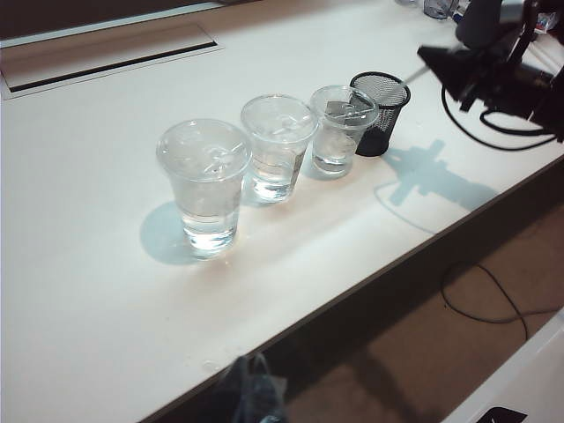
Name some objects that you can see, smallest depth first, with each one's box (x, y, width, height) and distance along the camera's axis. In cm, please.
1. clear plastic cup: [157, 119, 94, 140]; 39.8 cm
2. clear plastic cup: [241, 94, 77, 109]; 48.6 cm
3. clear plastic cup: [310, 85, 68, 92]; 54.1 cm
4. black mesh pen holder: [350, 71, 61, 86]; 63.0 cm

